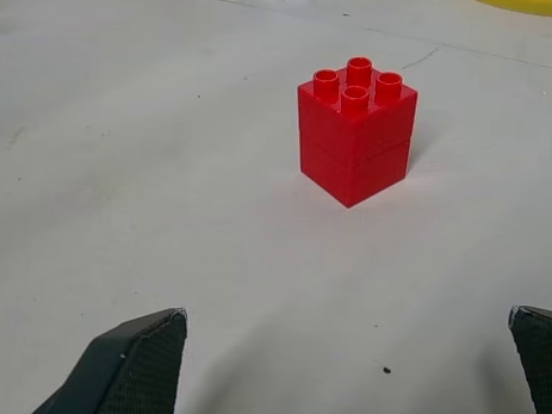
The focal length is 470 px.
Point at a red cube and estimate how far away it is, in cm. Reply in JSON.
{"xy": [355, 110], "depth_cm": 15.2}
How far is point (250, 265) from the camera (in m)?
0.15
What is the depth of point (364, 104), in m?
0.15
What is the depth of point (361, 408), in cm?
11.6
